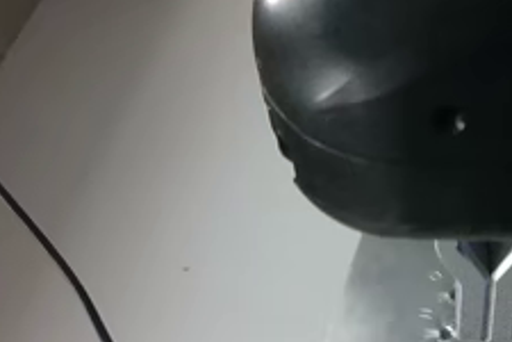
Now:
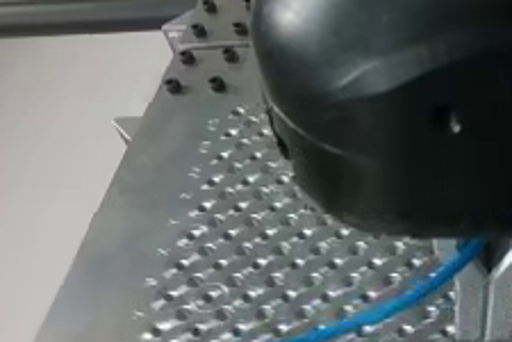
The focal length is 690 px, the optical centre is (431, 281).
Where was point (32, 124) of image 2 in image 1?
out of view
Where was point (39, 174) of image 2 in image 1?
out of view
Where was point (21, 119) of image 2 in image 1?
out of view
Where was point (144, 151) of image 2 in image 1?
out of view
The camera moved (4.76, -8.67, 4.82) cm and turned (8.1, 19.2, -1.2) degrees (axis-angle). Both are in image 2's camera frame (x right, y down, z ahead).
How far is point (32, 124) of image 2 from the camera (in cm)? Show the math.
Same point in image 1: out of view, so can't triangulate
Depth by eye ~ 46.1 cm
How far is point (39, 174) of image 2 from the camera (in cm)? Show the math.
Same point in image 1: out of view, so can't triangulate
Depth by eye ~ 42.4 cm
